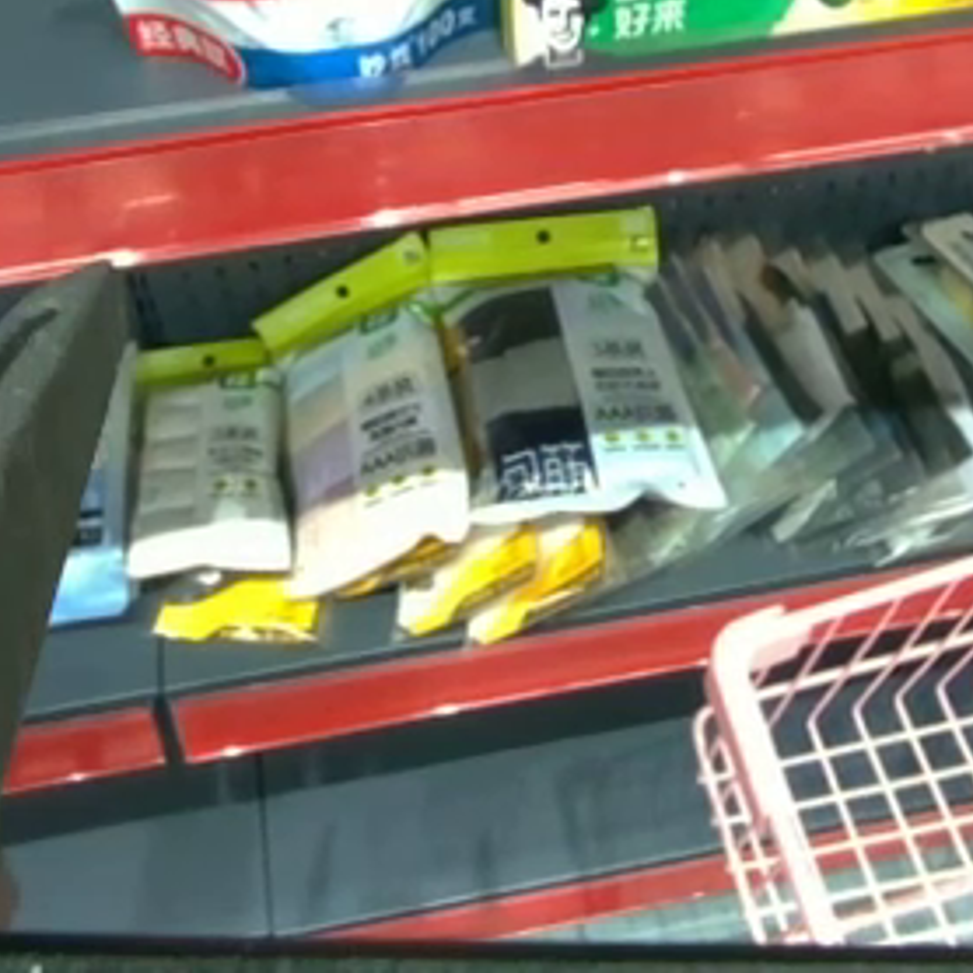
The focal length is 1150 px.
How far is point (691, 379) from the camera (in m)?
0.702
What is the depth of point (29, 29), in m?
0.396
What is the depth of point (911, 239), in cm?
81.8
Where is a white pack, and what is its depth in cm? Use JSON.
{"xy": [211, 498], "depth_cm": 67.8}
